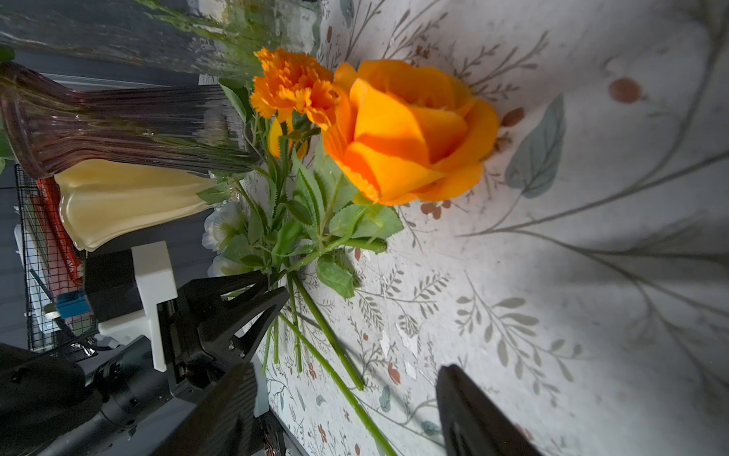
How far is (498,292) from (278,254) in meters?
0.214

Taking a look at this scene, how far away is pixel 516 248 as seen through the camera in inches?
4.59

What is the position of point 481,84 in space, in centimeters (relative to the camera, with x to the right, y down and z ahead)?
(4.9, -5.6, 11.8)

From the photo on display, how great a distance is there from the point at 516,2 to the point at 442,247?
9.8 cm

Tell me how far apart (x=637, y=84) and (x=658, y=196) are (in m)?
0.030

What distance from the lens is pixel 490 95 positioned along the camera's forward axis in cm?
11.6

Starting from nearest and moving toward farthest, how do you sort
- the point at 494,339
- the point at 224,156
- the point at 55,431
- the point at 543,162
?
the point at 543,162 → the point at 494,339 → the point at 55,431 → the point at 224,156

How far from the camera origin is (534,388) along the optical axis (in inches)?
4.68

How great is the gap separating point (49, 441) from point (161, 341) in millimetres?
87

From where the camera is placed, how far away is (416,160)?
96 millimetres

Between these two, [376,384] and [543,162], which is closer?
[543,162]

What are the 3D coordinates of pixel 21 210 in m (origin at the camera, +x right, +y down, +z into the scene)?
(-0.623, -0.029, 0.463)

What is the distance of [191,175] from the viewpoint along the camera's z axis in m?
0.453

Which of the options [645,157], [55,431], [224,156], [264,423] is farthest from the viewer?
[264,423]

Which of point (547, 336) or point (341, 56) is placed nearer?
point (547, 336)

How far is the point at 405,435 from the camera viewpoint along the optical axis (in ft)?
0.629

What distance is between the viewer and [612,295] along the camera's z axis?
0.095 m

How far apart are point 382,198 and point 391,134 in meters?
0.023

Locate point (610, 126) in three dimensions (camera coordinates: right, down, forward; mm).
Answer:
(75, -29, 89)

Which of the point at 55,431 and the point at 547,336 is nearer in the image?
the point at 547,336

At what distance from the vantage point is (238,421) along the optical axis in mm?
87

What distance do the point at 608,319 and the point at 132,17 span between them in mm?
270

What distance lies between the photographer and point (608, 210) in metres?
0.092
